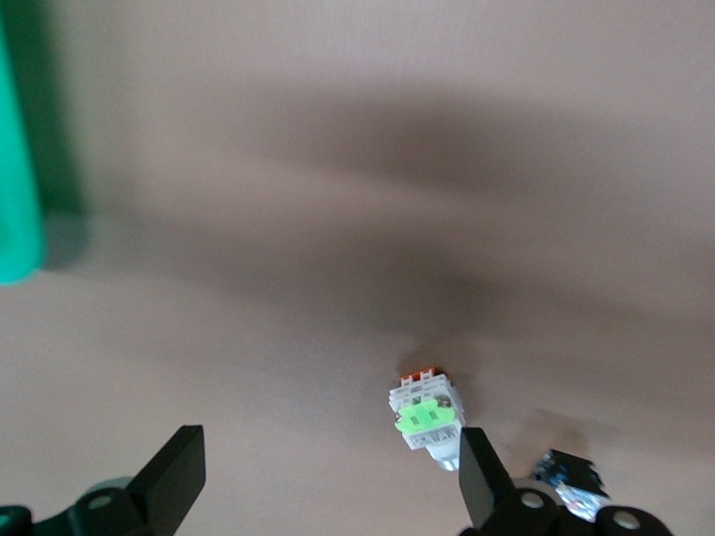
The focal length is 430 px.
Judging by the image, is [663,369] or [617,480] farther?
[617,480]

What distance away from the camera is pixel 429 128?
0.676 ft

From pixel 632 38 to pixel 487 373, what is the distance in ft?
0.641

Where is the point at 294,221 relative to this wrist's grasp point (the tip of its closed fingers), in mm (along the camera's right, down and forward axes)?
(-26, -90, 73)

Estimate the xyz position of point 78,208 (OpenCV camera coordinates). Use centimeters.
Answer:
(-15.9, -3.6, 24.1)

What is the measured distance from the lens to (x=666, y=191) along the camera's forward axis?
0.212m

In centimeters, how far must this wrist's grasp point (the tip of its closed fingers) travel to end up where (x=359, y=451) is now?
18.5

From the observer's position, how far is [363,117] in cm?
20.6

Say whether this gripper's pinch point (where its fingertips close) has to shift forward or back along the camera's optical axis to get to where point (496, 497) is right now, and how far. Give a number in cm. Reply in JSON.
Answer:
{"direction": "back", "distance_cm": 5.2}

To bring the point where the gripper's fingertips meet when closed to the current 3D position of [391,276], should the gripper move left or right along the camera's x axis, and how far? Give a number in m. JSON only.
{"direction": "right", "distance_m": 0.028}

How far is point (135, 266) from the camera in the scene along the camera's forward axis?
25.9cm

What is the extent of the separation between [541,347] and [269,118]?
0.676ft

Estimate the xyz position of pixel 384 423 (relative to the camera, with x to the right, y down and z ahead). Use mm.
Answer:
(17, 110, 314)

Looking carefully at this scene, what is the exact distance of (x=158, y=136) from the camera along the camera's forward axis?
218 mm

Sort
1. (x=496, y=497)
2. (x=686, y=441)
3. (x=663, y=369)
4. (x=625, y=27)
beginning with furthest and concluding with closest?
(x=686, y=441), (x=663, y=369), (x=625, y=27), (x=496, y=497)

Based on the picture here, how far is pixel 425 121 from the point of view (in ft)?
0.670

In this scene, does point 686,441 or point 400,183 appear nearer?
point 400,183

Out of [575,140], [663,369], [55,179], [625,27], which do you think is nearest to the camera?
[625,27]

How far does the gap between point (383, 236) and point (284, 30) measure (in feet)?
0.359

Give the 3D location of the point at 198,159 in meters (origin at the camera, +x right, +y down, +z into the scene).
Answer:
(-0.084, -0.059, 0.223)

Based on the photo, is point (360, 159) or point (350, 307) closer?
point (360, 159)

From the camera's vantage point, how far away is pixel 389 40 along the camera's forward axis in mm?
188

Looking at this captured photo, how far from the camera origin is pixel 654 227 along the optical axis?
222mm

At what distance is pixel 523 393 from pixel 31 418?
1.240 ft

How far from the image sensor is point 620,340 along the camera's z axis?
0.260m
